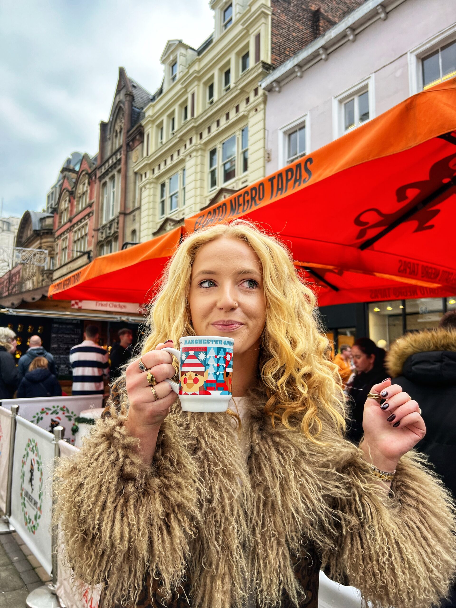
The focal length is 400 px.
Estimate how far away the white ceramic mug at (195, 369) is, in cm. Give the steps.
Opposite edges: (199, 335), (199, 412)
Real span ≈ 19.4 cm
Span in the image = 412 - 335 = 77 px
Depth = focal length × real span / span in the image = 400 × 19.4 / 77 = 100.8 cm
